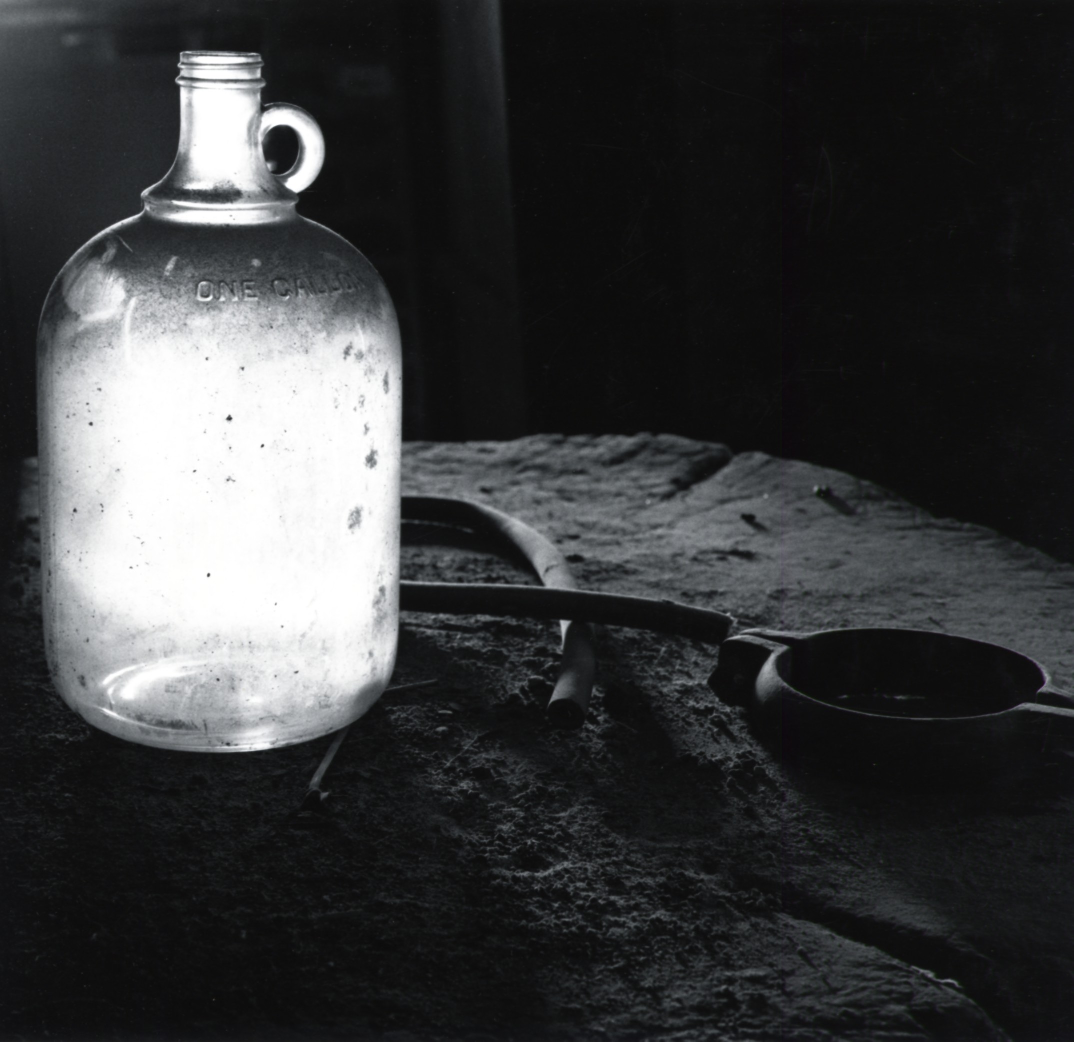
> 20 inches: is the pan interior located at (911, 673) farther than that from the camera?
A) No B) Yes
B) Yes
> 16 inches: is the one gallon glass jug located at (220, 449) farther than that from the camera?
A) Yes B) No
A) Yes
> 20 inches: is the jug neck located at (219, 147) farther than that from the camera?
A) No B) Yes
B) Yes
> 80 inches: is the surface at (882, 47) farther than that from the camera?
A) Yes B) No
B) No
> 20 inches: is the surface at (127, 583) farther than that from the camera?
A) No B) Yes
B) Yes
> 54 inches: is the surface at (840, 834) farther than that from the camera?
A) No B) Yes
A) No
